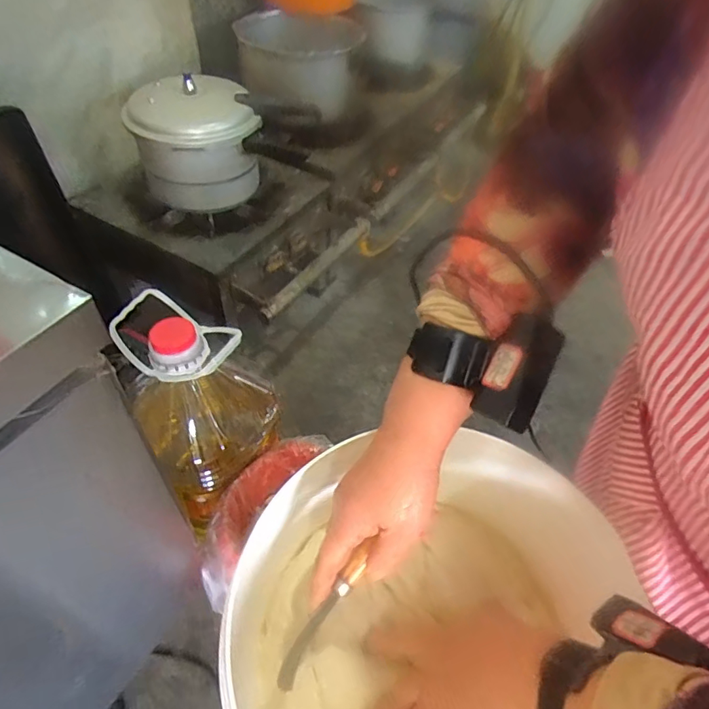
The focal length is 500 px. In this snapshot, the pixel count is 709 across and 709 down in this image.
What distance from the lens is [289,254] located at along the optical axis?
51.82 inches

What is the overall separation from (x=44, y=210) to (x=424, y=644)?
113.4 centimetres

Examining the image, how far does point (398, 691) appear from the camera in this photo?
386 millimetres

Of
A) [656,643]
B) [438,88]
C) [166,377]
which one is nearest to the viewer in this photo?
[656,643]

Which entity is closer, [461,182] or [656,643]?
[656,643]

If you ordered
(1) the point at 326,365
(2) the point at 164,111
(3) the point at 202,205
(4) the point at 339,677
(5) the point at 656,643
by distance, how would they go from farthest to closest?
(1) the point at 326,365 > (3) the point at 202,205 > (2) the point at 164,111 > (4) the point at 339,677 > (5) the point at 656,643

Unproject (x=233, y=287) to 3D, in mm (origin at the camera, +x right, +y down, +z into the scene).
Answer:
(-264, -147, 1084)

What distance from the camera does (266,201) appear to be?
1.242 metres

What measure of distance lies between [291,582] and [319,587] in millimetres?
116

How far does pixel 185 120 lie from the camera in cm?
108.0

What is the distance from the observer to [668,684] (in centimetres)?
23.9

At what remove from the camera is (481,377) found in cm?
31.9

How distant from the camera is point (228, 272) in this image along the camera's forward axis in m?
1.069

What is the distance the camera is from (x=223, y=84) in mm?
1148

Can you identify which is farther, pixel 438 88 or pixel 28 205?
pixel 438 88

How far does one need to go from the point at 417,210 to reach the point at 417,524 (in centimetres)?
152.5

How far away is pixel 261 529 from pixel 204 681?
0.703m

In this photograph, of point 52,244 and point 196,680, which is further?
point 52,244

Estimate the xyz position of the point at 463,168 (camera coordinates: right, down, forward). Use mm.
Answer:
(416, -708, 1893)

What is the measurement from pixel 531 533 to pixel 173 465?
2.404 feet

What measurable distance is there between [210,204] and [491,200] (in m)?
1.121

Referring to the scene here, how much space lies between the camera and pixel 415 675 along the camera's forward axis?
1.280 ft

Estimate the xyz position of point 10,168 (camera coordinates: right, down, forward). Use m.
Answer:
(-0.670, -0.363, 0.968)
